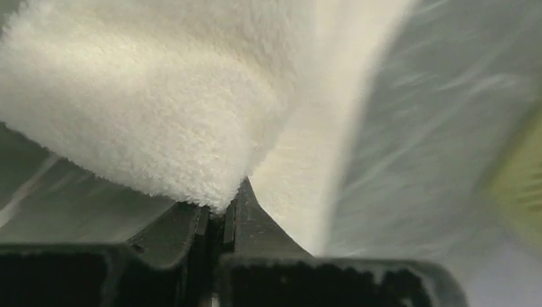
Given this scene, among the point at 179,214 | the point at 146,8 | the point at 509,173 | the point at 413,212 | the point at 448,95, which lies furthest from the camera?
the point at 509,173

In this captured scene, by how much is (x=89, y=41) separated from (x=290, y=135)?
0.101 meters

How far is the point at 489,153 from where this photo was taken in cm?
44.0

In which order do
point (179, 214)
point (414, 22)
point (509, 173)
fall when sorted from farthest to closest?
point (509, 173)
point (414, 22)
point (179, 214)

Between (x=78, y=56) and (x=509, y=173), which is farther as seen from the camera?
(x=509, y=173)

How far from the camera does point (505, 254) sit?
2.108ft

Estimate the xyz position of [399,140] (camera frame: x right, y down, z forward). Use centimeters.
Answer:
(9.8, -1.0, 30.9)

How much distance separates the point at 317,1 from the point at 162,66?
7.6 centimetres

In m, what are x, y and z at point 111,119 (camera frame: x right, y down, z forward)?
(-0.049, -0.010, 0.115)

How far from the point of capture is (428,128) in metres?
0.331

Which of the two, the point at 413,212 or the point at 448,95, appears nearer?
the point at 448,95

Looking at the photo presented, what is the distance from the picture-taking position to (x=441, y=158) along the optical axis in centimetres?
37.5

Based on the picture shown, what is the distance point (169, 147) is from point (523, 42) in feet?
1.268

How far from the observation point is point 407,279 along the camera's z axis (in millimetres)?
34

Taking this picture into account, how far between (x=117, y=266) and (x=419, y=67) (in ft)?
0.919

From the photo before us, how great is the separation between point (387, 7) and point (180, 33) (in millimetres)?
129

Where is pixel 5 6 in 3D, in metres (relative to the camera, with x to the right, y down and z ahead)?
(-0.081, -0.045, 0.110)

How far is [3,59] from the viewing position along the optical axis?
11.0cm

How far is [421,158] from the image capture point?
34.9 cm

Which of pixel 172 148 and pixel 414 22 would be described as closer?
pixel 172 148

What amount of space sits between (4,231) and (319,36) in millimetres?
151

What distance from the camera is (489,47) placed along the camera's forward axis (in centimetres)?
33.6

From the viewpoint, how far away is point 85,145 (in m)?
0.117
